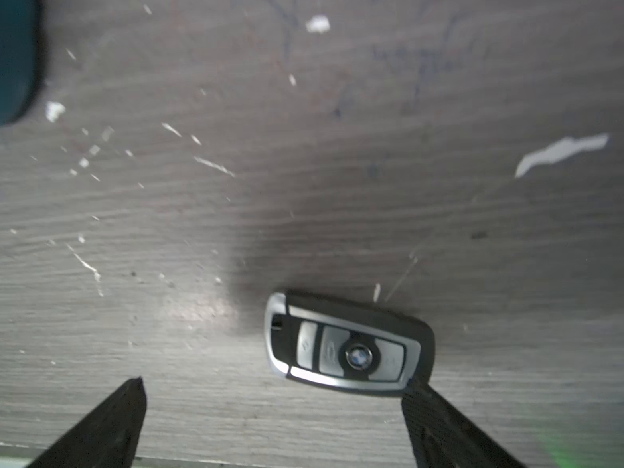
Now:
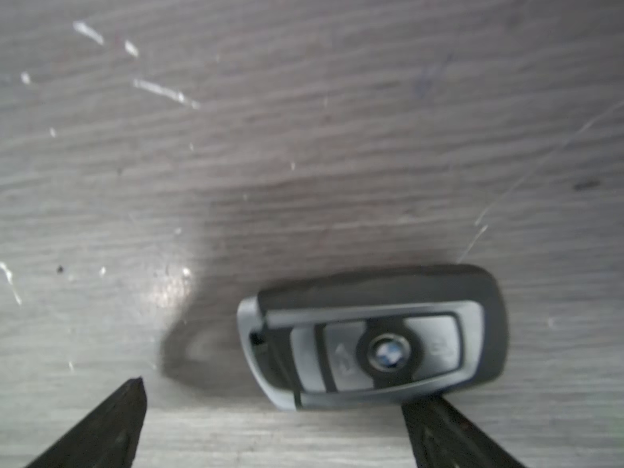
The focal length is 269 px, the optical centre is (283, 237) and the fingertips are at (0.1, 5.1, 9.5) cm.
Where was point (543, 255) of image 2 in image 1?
[455, 280]
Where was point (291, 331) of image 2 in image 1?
[302, 322]
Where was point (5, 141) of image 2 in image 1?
[110, 189]
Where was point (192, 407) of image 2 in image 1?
[213, 380]
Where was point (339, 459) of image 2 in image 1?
[319, 427]
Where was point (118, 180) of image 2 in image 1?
[179, 217]
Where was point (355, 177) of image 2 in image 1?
[331, 223]
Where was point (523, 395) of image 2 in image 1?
[451, 382]
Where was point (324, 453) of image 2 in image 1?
[309, 422]
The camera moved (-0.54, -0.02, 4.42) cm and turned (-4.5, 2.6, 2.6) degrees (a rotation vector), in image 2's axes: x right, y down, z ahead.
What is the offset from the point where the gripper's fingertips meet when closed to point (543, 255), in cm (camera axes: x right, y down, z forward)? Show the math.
In image 1: (455, 280)
Lens distortion: small
Without the rotation = (455, 280) rotated by (4.5, -2.6, -2.6) degrees = (438, 250)
Parallax in x = 438 - 543 = -105 px
Pixels from centre = 438 - 283 = 155 px
Depth = (focal length · move right - pixels from centre · move ahead) / parallax = (269 · (-0.54) - 155 · 4.42) / (-105) = (-145.26 - 685.1) / (-105) = -830.36 / (-105) = 7.9 cm
Right of the camera = (x - centre x) · depth / focal length = (543 - 283) · 7.9 / 269 = 7.6 cm
Down from the camera = (y - centre y) · depth / focal length = (255 - 237) · 7.9 / 269 = 0.5 cm
Offset = (right, down, depth) - fingertips = (7.6, 0.5, 7.9) - (0.1, 5.1, 9.5) = (7.5, -4.6, -1.6) cm
If I closed now, would that point be between the fingertips? no
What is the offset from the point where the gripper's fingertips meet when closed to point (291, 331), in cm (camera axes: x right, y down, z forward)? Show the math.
In image 1: (302, 322)
Lens distortion: small
Without the rotation = (302, 322) rotated by (4.5, -2.6, -2.6) degrees = (293, 298)
Parallax in y = 298 - 331 = -33 px
Pixels from centre = 298 - 237 = 61 px
Depth = (focal length · move down - pixels from centre · move ahead) / parallax = (269 · (-0.02) - 61 · 4.42) / (-33) = (-5.38 - 269.62) / (-33) = -275 / (-33) = 8.3 cm
Right of the camera ≈ 0.3 cm
Down from the camera ≈ 2.7 cm
Offset = (right, down, depth) - fingertips = (0.3, 2.7, 8.3) - (0.1, 5.1, 9.5) = (0.2, -2.4, -1.2) cm
If I closed now, would that point be between the fingertips? no
